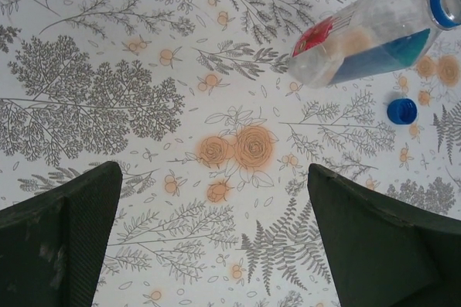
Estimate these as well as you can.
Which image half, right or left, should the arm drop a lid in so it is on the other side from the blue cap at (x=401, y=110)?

Left.

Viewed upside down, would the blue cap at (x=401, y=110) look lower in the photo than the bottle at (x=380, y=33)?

No.

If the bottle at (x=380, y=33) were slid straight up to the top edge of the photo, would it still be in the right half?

Yes.

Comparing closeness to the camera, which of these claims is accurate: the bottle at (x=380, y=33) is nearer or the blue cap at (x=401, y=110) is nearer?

The bottle is nearer.

